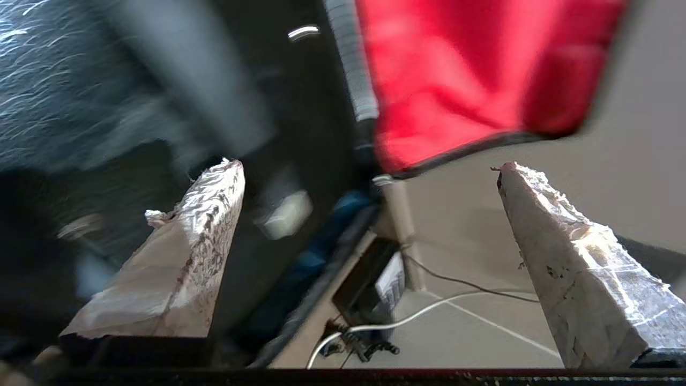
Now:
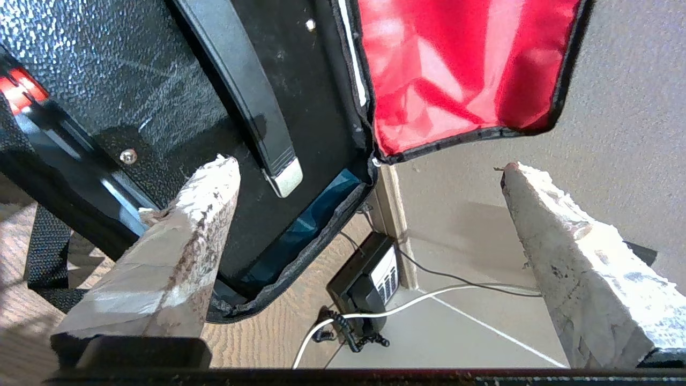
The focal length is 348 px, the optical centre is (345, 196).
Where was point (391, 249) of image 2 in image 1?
[396, 254]
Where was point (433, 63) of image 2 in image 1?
[447, 66]
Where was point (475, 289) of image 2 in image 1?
[489, 295]
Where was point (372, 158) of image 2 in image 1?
[378, 175]
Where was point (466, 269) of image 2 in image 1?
[478, 273]
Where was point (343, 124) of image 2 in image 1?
[344, 141]
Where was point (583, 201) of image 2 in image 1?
[614, 208]
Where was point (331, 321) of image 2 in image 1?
[338, 335]
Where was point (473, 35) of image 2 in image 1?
[494, 32]
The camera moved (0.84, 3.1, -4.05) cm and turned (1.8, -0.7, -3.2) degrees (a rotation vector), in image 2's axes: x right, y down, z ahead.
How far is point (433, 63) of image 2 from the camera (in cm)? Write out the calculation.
Match in image 1: (447, 66)
Lens distortion: small
With the camera's turn undone = (447, 66) rotated by (-1.8, 0.7, 3.2) degrees = (457, 84)
Disparity in x = 457 - 433 = 24 px
Pixels from centre = 457 - 345 = 112 px
Depth = (focal length · move right - pixels from centre · move ahead) / disparity = (348 · 0.84 - 112 · (-4.05)) / 24 = (292.32 - (-453.6)) / 24 = 745.92 / 24 = 31.1 cm
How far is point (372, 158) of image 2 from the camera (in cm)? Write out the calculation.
Match in image 1: (378, 175)
Lens distortion: small
With the camera's turn undone = (378, 175) rotated by (-1.8, 0.7, 3.2) degrees = (383, 188)
Disparity in y = 188 - 158 = 30 px
Pixels from centre = 188 - 196 = -8 px
Depth = (focal length · move down - pixels from centre · move ahead) / disparity = (348 · 3.1 - (-8) · (-4.05)) / 30 = (1078.8 - 32.4) / 30 = 1046.4 / 30 = 34.9 cm
